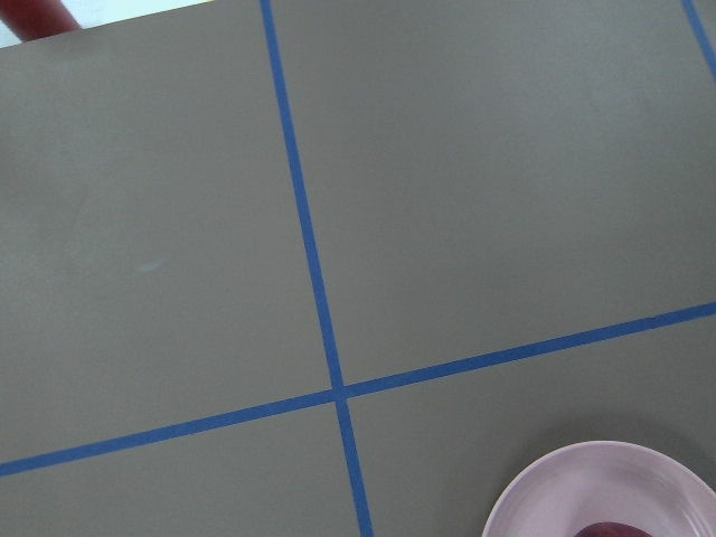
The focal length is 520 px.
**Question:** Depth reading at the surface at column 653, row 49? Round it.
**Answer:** about 20 in

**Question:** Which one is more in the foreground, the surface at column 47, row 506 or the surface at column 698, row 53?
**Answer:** the surface at column 47, row 506

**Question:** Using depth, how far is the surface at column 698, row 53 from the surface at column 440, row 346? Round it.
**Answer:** about 15 in

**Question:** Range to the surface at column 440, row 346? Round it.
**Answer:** about 17 in

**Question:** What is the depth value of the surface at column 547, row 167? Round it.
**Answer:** about 19 in

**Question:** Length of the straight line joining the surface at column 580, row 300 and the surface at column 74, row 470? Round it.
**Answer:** about 17 in

